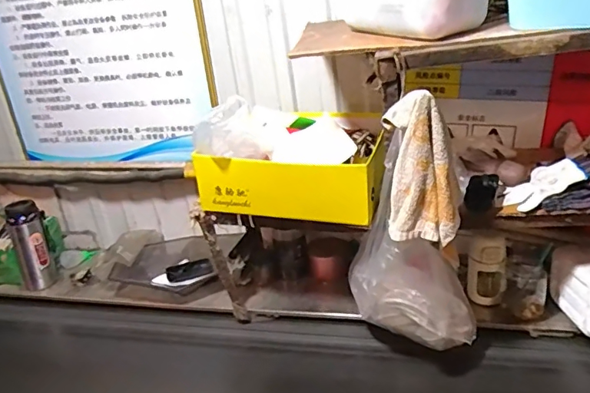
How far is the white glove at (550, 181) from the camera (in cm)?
86.1
